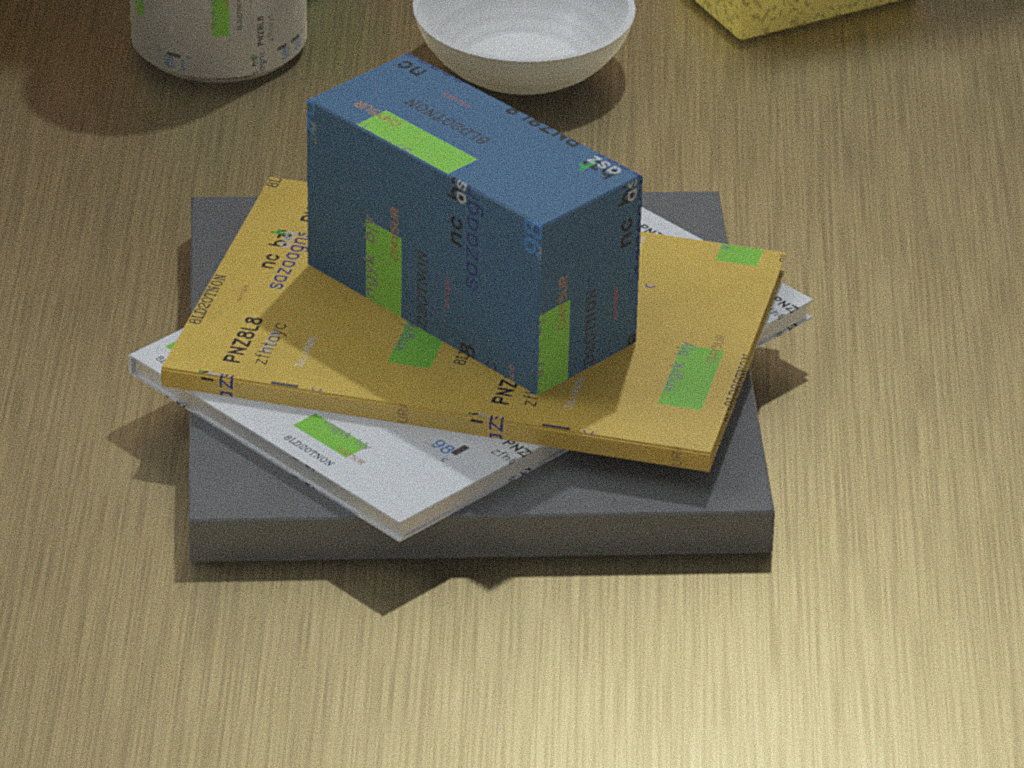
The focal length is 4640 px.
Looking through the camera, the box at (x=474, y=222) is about 193 centimetres away.
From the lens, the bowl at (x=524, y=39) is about 227 centimetres away.
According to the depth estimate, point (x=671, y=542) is 191 centimetres from the camera.
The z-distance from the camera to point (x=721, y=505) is 191 centimetres.
